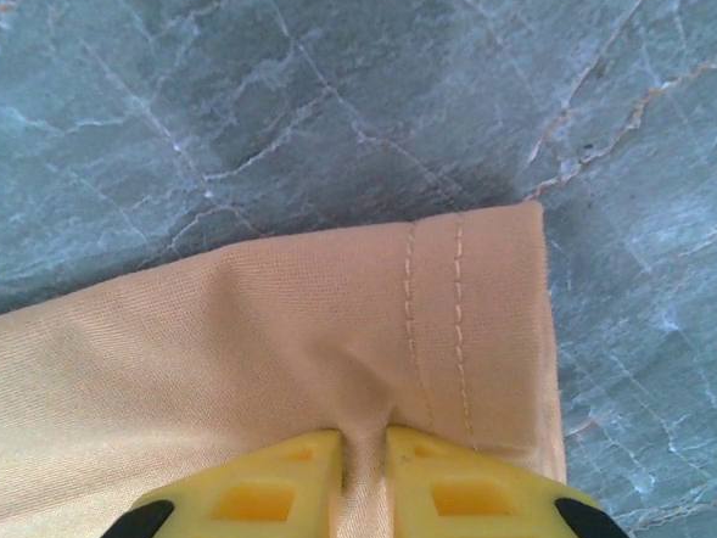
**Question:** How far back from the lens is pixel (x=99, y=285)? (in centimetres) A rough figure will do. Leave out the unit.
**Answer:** 8

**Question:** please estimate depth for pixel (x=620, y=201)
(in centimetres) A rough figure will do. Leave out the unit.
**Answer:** 7

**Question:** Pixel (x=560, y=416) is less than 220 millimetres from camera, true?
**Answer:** Yes

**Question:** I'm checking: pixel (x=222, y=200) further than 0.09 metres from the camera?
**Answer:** No

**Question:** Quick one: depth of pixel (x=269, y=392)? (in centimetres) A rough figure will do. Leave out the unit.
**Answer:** 8

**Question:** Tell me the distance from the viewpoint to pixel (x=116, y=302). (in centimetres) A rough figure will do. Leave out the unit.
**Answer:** 7

